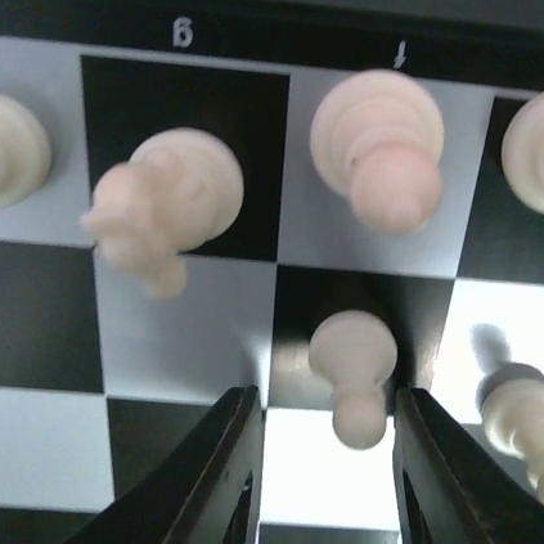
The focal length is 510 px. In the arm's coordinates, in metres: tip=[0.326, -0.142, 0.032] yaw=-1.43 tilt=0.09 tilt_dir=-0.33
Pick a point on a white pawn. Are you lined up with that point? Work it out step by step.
White pawn: pixel (354, 358)
Going straight down, the gripper lands at: (328, 405)
Offset right in the image ≈ 0.005 m
Offset up in the image ≈ 0.018 m
Image right, in the arm's axes = (cos(yaw), sin(yaw)) = (cos(-1.43), sin(-1.43)) = (0.140, -0.990)
Image up, in the arm's axes = (-sin(yaw), cos(yaw)) = (0.990, 0.140)
Move = offset right × image right + offset up × image up = 0.005 × (0.140, -0.990) + 0.018 × (0.990, 0.140) = (0.019, -0.002) m
Target = tip + move = (0.326, -0.142) + (0.019, -0.002) = (0.345, -0.144) m
Distance to move = √(0.019² + (-0.002)²) = 0.019 m
Lined up (within 0.02 m)? 0.019 < 0.02, so yes
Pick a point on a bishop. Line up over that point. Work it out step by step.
Bishop: pixel (380, 139)
Going straight down, the gripper lands at: (328, 405)
Offset right in the image ≈ 0.005 m
Offset up in the image ≈ 0.056 m
Image right, in the arm's axes = (cos(yaw), sin(yaw)) = (cos(-1.43), sin(-1.43)) = (0.140, -0.990)
Image up, in the arm's axes = (-sin(yaw), cos(yaw)) = (0.990, 0.140)
Move = offset right × image right + offset up × image up = 0.005 × (0.140, -0.990) + 0.056 × (0.990, 0.140) = (0.056, 0.003) m
Target = tip + move = (0.326, -0.142) + (0.056, 0.003) = (0.382, -0.139) m
Distance to move = √(0.056² + 0.003²) = 0.056 m
Lined up before the move (within 0.02 m)? 0.056 ≥ 0.02, so no
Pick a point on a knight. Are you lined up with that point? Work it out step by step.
Knight: pixel (170, 197)
Going straight down, the gripper lands at: (328, 405)
Offset right in the image ≈ -0.020 m
Offset up in the image ≈ 0.048 m
Image right, in the arm's axes = (cos(yaw), sin(yaw)) = (cos(-1.43), sin(-1.43)) = (0.140, -0.990)
Image up, in the arm's axes = (-sin(yaw), cos(yaw)) = (0.990, 0.140)
Move = offset right × image right + offset up × image up = -0.020 × (0.140, -0.990) + 0.048 × (0.990, 0.140) = (0.045, 0.027) m
Target = tip + move = (0.326, -0.142) + (0.045, 0.027) = (0.371, -0.115) m
Distance to move = √(0.045² + 0.027²) = 0.052 m
Lined up (within 0.02 m)? 0.052 ≥ 0.02, so no
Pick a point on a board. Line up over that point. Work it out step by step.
Board: pixel (9, 313)
Going straight down, the gripper lands at: (328, 405)
Offset right in the image ≈ -0.058 m
Offset up in the image ≈ 0.021 m
Image right, in the arm's axes = (cos(yaw), sin(yaw)) = (cos(-1.43), sin(-1.43)) = (0.140, -0.990)
Image up, in the arm's axes = (-sin(yaw), cos(yaw)) = (0.990, 0.140)
Move = offset right × image right + offset up × image up = -0.058 × (0.140, -0.990) + 0.021 × (0.990, 0.140) = (0.013, 0.060) m
Target = tip + move = (0.326, -0.142) + (0.013, 0.060) = (0.339, -0.082) m
Distance to move = √(0.013² + 0.060²) = 0.061 m
Lined up before the move (within 0.02 m)? 0.061 ≥ 0.02, so no
